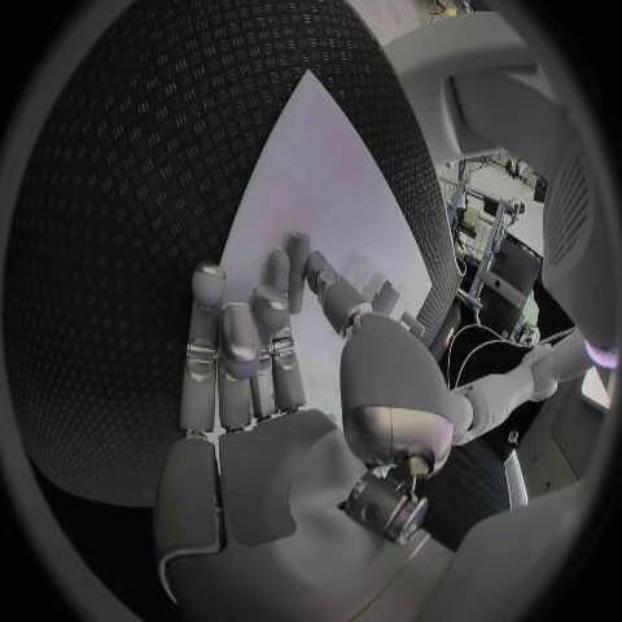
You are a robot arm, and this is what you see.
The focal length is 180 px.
(1) How far is the spot at pixel [351, 271] away from the board near [324, 180]?
Solution: 3.0 in
(2) the camera and the spot at pixel [351, 271] less than 10 in apart?
Solution: yes
(3) need distance the spot at pixel [275, 196] to the spot at pixel [412, 324]
Solution: 10.1 in
